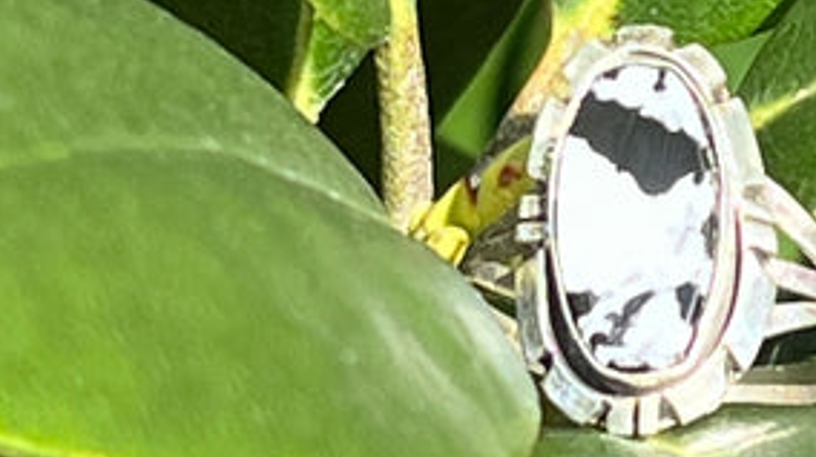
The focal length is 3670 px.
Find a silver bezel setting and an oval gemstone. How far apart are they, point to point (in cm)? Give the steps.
Silver bezel setting: pixel (728, 271), depth ≈ 18.9 cm
Oval gemstone: pixel (636, 219), depth ≈ 19.3 cm
Difference across the image ≈ 0.5 cm
Depth difference = 19.3 - 18.9 = 0.4 cm
Straight-line distance = sqrt(difference across the image^2 + depth difference^2) = sqrt(0.5^2 + 0.4^2) = 0.6 cm
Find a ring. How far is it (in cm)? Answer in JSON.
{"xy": [668, 251], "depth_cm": 19.2}
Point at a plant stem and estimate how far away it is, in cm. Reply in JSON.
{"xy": [403, 125], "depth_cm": 19.6}
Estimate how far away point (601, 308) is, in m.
0.189
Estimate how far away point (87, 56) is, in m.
0.152
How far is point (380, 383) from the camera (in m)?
0.148
